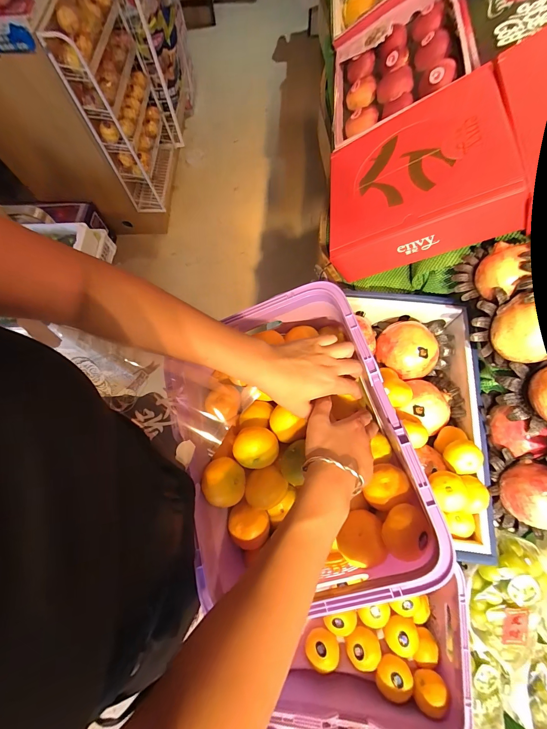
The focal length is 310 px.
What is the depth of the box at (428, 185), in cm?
62.7
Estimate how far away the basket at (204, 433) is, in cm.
38.7
